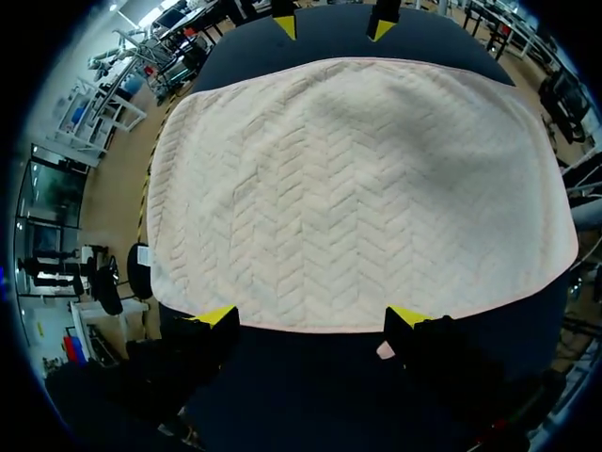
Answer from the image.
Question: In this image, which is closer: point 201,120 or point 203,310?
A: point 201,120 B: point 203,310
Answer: B: point 203,310

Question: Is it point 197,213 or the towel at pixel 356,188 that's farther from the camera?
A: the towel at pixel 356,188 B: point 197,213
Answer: B: point 197,213

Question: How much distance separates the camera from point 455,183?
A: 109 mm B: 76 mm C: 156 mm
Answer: C: 156 mm

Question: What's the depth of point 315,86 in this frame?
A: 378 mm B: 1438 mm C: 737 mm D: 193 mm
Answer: D: 193 mm

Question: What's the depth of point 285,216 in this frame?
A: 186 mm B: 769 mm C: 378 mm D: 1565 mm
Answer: A: 186 mm

